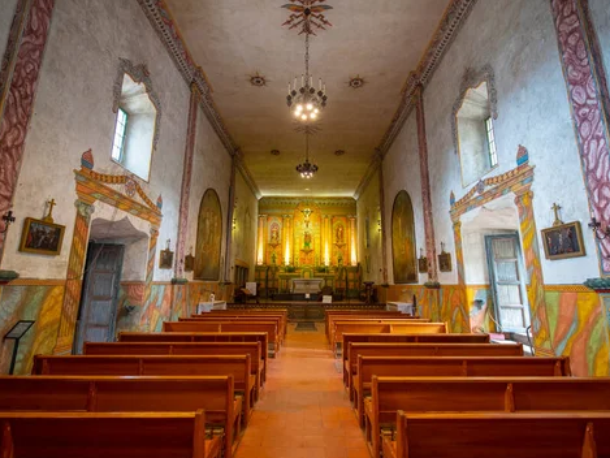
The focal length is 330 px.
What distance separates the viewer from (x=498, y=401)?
8.90ft

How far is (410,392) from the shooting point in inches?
109

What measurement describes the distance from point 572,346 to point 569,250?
1336 millimetres

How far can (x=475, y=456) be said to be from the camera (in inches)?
75.1

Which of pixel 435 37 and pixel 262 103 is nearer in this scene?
pixel 435 37

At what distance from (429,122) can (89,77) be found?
8.39 meters

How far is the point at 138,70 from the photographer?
7.19 meters

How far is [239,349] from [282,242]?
19.2 m

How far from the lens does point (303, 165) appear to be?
12144 mm

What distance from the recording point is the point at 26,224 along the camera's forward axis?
456 cm

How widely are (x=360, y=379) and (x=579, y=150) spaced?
4.18 m

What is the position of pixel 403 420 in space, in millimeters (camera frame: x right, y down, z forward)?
(530, 1018, 1796)

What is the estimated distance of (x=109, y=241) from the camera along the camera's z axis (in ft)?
25.9

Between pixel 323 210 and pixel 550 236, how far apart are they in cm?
1926

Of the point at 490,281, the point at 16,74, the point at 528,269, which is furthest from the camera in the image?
the point at 490,281

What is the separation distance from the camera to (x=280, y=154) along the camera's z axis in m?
16.4

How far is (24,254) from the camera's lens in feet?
15.0

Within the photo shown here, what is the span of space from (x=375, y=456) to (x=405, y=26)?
9.38 m

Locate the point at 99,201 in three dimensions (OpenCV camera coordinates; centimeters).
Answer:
(-369, -52, 605)

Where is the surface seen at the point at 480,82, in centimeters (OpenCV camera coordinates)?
(379, -316, 694)

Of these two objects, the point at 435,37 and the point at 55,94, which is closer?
the point at 55,94

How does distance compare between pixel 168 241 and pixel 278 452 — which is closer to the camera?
pixel 278 452

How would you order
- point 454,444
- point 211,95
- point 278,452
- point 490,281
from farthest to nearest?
point 211,95 → point 490,281 → point 278,452 → point 454,444
